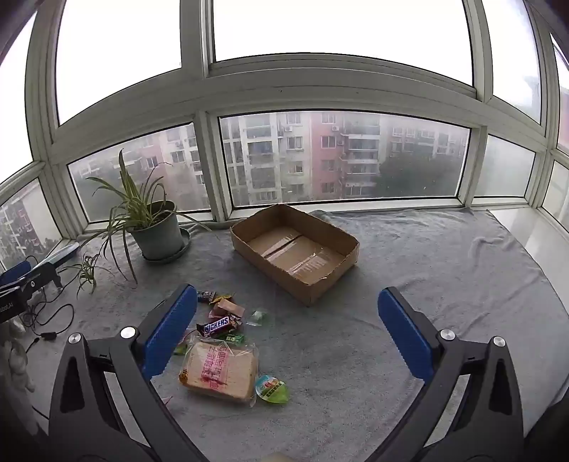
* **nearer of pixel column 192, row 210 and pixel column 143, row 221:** pixel column 143, row 221
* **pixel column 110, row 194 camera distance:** 61.7 cm
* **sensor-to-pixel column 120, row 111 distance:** 40.8 cm
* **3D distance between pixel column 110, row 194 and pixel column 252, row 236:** 58.5 cm
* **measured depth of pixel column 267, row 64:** 42.7 cm
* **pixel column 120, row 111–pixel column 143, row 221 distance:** 32.1 cm
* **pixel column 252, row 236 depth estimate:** 55.7 cm
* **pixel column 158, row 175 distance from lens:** 58.9 cm
